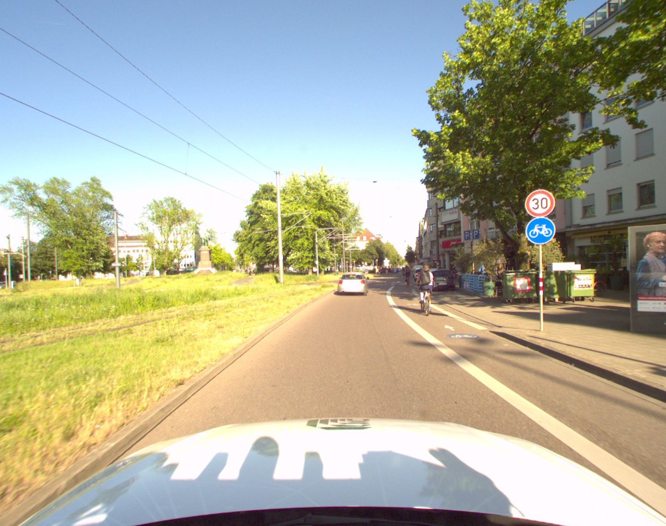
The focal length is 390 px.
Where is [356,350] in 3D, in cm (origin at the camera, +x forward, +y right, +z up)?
(734, 43, -166)

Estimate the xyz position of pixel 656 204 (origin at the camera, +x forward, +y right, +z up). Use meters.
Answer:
(22.21, 18.53, 3.29)

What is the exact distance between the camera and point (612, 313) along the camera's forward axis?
1153 centimetres

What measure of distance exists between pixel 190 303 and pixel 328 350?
13.0m

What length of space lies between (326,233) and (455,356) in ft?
164

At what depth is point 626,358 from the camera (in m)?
5.90

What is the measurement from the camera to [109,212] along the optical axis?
7761cm

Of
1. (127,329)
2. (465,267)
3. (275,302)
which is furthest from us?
(465,267)

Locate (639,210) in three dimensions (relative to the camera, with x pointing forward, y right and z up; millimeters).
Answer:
(23050, 18254, 3049)

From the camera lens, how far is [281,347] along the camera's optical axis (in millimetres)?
7767

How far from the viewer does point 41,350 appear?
7.23 m

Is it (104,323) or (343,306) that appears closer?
(104,323)

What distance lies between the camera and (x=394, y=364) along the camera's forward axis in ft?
20.6

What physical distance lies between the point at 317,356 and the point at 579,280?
13.6 m

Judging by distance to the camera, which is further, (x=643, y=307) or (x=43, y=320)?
(x=43, y=320)

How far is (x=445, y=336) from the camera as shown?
889 cm

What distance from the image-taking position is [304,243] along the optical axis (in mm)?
55677

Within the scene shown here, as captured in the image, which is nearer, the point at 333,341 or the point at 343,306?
the point at 333,341

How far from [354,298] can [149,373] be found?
1609cm

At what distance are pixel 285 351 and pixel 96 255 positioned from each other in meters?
82.7

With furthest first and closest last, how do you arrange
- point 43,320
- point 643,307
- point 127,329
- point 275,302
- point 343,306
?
point 275,302, point 343,306, point 43,320, point 127,329, point 643,307

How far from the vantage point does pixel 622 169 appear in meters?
24.1

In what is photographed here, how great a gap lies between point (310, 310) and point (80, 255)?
74227mm
